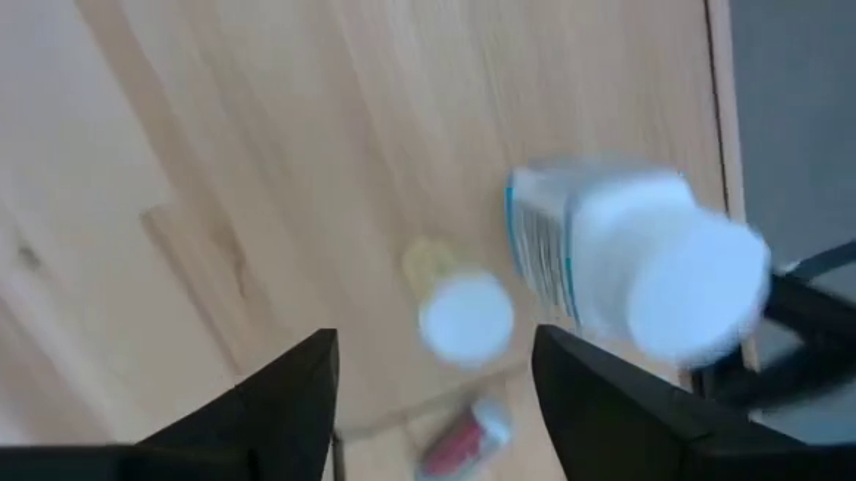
Operator: From the wrist camera's view, toward which side should the white bottle located at (639, 261) be moved to get in line with the gripper?
Robot: left
Operator: Getting the pale yellow bottle located at (466, 308) to the white bottle located at (639, 261) means moving it which way on screen, right or left?
Robot: right
Operator: Would 6 cm of travel straight ahead put the fingertips further forward than the pale yellow bottle located at (466, 308)?
Robot: yep
